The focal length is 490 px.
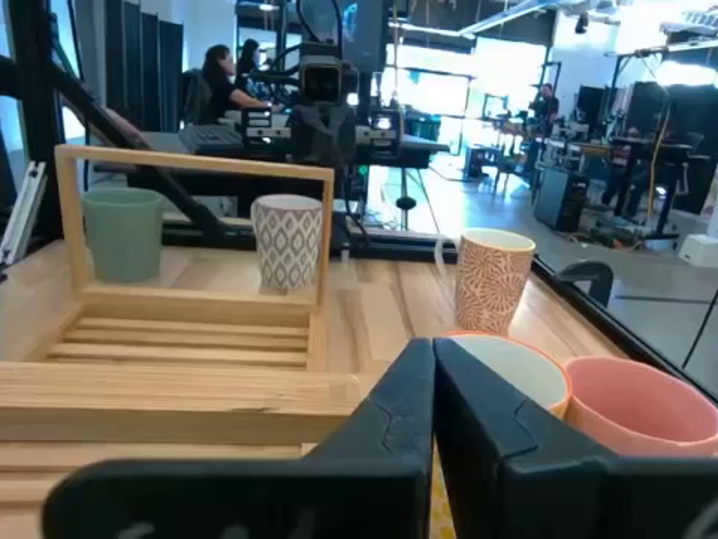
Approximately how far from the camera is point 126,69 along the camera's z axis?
448.6 cm

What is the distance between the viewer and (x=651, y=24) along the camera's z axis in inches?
174.86

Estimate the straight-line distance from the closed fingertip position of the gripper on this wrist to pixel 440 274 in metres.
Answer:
0.597

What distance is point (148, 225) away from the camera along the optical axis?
0.565 metres

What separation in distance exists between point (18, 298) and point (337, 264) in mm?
365

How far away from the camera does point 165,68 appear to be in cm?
481.0

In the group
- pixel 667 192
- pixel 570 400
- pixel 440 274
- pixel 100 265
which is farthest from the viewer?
pixel 667 192

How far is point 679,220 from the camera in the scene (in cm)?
439.2

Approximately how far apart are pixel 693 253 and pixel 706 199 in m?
0.700

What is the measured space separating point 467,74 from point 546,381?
479.8 cm

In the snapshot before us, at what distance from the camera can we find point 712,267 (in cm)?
376.5

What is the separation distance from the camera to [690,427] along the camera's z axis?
0.268 meters

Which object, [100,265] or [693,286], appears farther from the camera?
[693,286]

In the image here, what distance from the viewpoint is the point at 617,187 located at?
4424 millimetres

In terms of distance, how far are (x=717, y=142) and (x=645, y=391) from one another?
16.724 ft

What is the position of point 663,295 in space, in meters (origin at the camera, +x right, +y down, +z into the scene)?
(2.031, 0.174, 3.084)

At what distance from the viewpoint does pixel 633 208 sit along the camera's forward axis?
4.400 meters

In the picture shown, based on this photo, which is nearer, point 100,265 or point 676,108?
point 100,265

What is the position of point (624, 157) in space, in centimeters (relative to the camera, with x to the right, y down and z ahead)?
(242.1, -101.5, 424.6)

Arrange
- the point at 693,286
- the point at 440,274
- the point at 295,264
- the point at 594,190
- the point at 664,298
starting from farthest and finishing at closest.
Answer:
the point at 594,190
the point at 693,286
the point at 664,298
the point at 440,274
the point at 295,264

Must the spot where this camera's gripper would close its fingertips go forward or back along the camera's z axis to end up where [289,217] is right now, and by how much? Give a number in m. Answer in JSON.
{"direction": "forward", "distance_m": 0.391}

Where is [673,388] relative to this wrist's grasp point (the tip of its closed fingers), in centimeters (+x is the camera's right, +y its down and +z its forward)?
(17.6, 5.4, 17.6)

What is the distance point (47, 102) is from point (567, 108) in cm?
500.6

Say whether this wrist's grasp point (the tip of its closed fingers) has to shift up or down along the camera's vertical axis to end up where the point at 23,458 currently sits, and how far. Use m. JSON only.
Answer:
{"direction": "down", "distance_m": 0.097}

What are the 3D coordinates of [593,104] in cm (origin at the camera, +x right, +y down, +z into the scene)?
(225.9, -159.3, 451.6)

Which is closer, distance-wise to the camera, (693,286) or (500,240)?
(500,240)

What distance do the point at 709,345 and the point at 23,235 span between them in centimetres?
315.6
